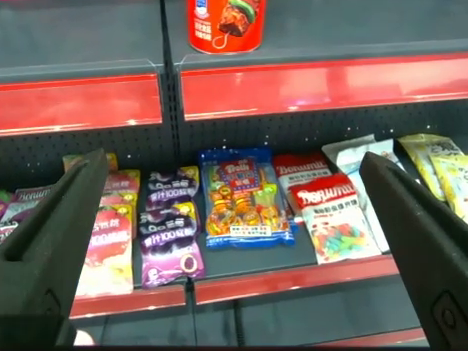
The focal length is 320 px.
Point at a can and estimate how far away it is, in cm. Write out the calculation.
Position in the image: (226, 12)
Endpoints: (188, 22), (264, 22)
Size in the image = 264 - 188 = 76 px
Physical size ≈ 6.1 cm
Distance from the camera = focal length × physical size / size in the image = 320 × 6.1 / 76 = 25.7 cm
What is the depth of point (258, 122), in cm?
70.4
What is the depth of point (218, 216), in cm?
61.4
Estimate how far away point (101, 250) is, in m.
0.57
